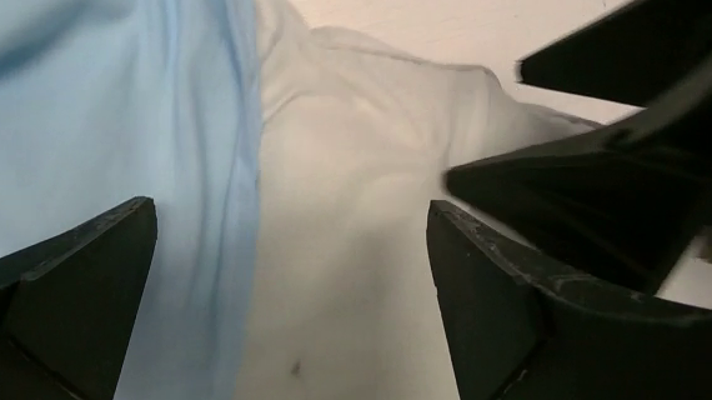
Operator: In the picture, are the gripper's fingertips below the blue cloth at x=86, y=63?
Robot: Yes.
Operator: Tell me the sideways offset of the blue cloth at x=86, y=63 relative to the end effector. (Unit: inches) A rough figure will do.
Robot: Looks like 3 inches left.
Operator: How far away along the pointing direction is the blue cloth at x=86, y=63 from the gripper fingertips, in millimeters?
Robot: I'd say 75 millimeters.
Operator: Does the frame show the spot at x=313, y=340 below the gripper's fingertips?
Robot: Yes.
